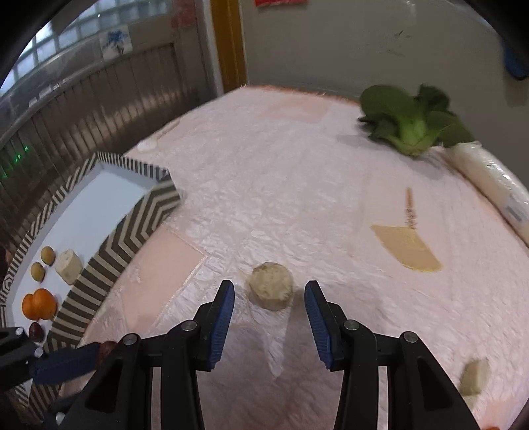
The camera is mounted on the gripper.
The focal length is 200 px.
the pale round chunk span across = 1.1 inches.
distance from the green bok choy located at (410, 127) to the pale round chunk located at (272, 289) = 10.5 inches.
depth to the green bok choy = 7.5 inches.
